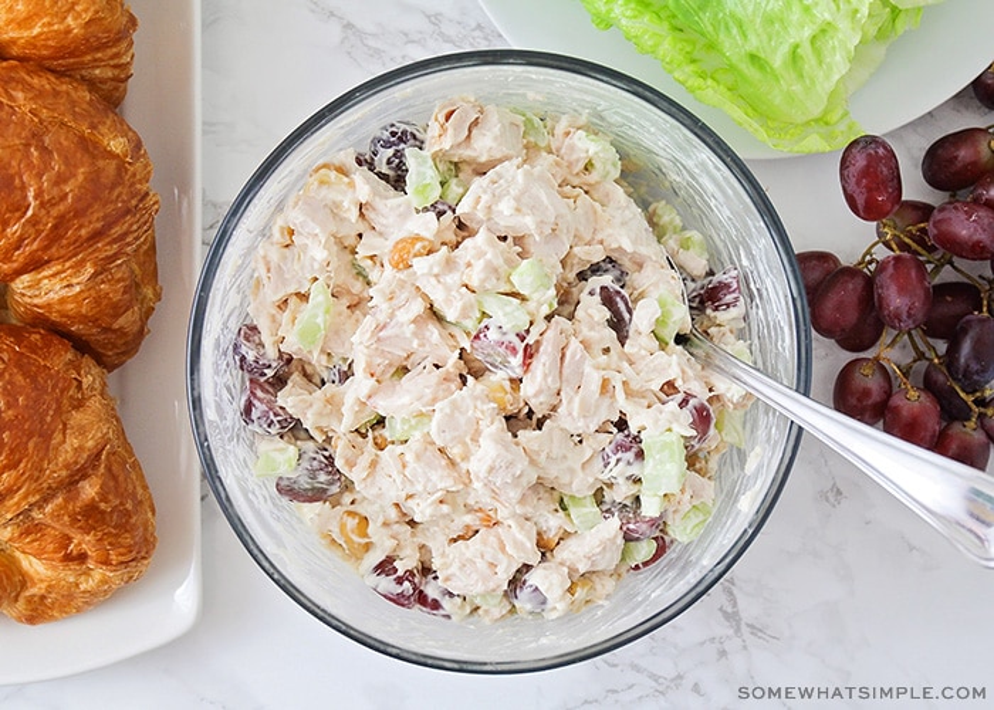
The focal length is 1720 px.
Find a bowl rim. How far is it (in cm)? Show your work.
Position in the image: (357, 100)
Endpoints: (472, 670), (514, 48)
Size in the image = √((514 - 472)² + (670 - 48)²) = 623 px
Actual size ≈ 21.7 cm
Distance from the camera = focal length · actual size / size in the image = 1720 · 21.7 / 623 = 59.9 cm
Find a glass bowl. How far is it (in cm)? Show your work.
Position in the image: (652, 173)
Endpoints: (303, 604), (699, 122)
Size in the image = √((699 - 303)² + (604 - 122)²) = 624 px
Actual size ≈ 22.5 cm
Distance from the camera = focal length · actual size / size in the image = 1720 · 22.5 / 624 = 62.0 cm
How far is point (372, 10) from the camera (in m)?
0.68
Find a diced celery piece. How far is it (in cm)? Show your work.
Position in the image: (314, 317)
Endpoints: (306, 348), (323, 281)
Size in the image = √((323 - 306)² + (348 - 281)²) = 69 px
Actual size ≈ 2.4 cm
Distance from the camera = focal length · actual size / size in the image = 1720 · 2.4 / 69 = 59.8 cm
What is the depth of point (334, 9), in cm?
67.9
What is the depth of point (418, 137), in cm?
61.2
